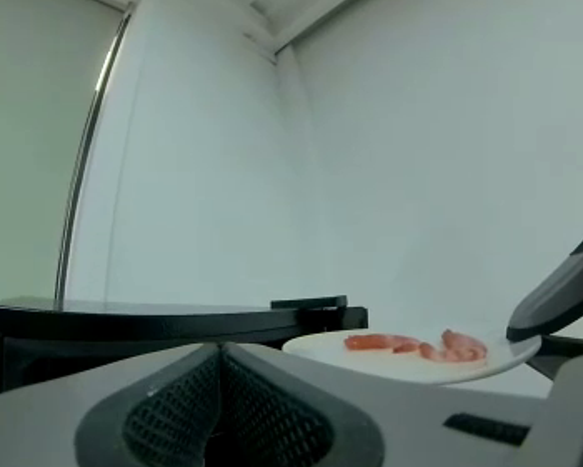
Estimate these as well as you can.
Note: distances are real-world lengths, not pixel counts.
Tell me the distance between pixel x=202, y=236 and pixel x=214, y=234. 6.2 cm.
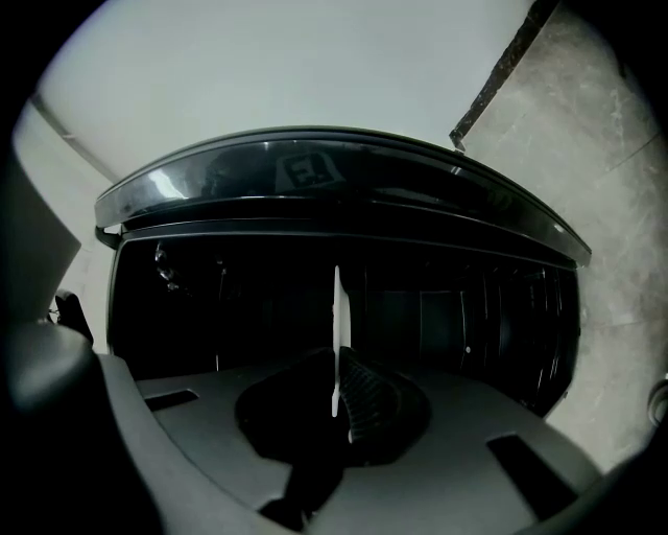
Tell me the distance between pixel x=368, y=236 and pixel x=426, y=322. 46.1 cm.
